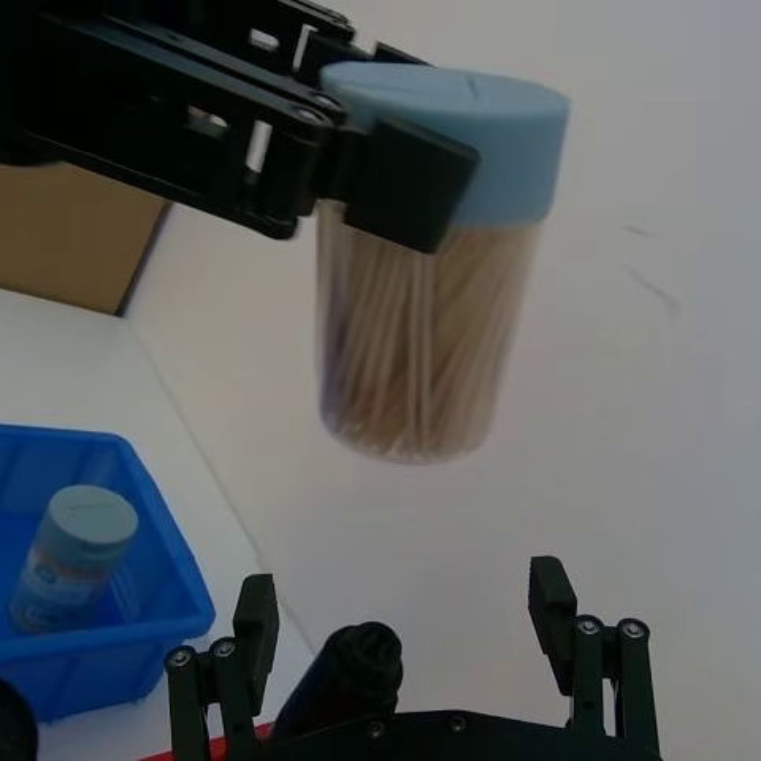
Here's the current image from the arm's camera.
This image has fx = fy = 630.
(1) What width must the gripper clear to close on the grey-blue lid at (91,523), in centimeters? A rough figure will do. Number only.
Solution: 5
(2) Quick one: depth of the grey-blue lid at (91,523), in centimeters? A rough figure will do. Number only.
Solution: 35
